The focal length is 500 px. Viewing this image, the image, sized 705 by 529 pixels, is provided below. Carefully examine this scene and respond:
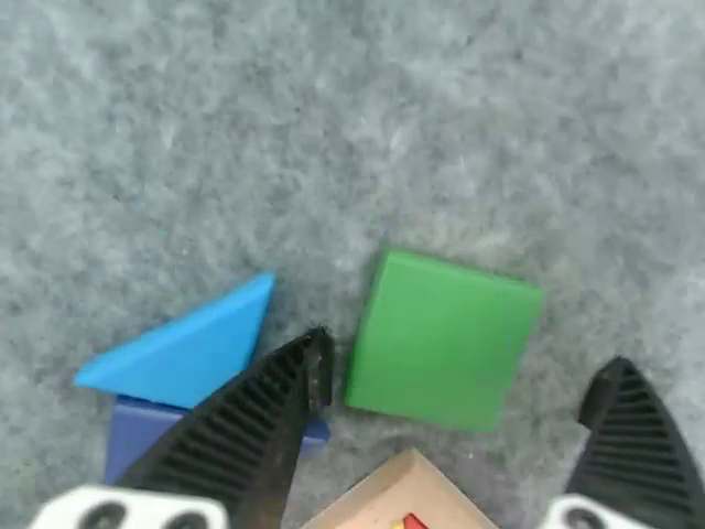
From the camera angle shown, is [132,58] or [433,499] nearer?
[132,58]

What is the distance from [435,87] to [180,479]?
0.281ft

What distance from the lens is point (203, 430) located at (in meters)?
0.087

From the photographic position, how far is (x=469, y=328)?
0.107m

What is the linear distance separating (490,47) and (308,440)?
0.093 metres

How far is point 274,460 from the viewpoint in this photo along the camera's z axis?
0.294ft

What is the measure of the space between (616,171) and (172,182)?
0.312ft

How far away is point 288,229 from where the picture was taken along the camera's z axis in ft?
0.353

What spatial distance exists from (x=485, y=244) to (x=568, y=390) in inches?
1.76

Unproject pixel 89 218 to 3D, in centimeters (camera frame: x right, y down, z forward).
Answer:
(-5.7, -1.0, 10.4)

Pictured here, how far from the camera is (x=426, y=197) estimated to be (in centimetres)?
10.7

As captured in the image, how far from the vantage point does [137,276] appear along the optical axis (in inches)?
4.27

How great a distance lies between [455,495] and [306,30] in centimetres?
11.2

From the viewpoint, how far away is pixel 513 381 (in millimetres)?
122

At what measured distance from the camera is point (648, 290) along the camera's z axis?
0.117 meters

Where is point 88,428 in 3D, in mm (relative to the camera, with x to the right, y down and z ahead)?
(-65, 39, 118)

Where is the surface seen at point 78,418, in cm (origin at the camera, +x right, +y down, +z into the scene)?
(-6.7, 3.6, 11.7)

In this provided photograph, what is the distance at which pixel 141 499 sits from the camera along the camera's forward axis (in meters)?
0.071

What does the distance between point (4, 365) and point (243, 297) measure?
0.059 meters
